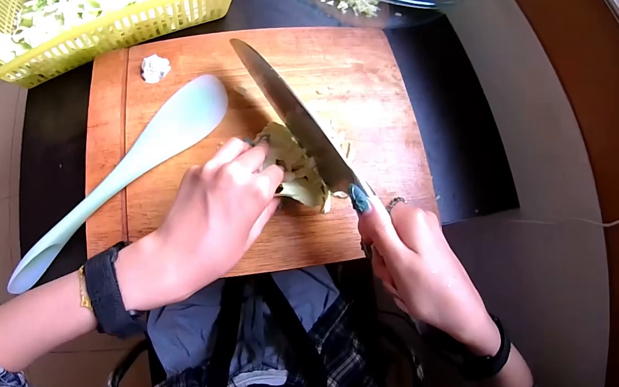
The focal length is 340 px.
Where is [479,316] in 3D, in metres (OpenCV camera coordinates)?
(0.127, 0.084, 0.208)

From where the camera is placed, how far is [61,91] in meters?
0.330

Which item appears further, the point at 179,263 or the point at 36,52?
the point at 36,52

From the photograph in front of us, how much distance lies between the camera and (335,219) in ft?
1.004

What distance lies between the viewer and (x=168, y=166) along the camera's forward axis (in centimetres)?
28.9

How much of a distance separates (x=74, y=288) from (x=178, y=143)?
0.535 feet

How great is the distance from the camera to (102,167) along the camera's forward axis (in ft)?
0.906

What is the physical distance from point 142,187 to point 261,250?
0.124 m

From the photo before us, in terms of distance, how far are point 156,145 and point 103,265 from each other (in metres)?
0.135

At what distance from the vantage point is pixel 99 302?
17.3 cm

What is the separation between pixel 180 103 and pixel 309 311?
1.301ft

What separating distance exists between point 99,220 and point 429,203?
12.69 inches

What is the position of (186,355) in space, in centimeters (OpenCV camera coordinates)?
(-19.9, 27.3, 48.8)

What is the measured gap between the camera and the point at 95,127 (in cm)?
28.3

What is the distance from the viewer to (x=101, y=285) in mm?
177

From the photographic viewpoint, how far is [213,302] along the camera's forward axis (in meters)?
0.513

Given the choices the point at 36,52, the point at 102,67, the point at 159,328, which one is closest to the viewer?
the point at 36,52

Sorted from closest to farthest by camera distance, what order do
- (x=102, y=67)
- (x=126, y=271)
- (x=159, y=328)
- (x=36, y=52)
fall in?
(x=126, y=271) → (x=36, y=52) → (x=102, y=67) → (x=159, y=328)

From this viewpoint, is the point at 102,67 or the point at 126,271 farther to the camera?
the point at 102,67

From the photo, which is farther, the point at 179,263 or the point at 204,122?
the point at 204,122

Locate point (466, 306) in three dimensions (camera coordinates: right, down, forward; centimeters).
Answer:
(11.2, 7.4, 20.4)

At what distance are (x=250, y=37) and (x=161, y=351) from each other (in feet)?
1.686

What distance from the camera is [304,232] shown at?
0.978ft
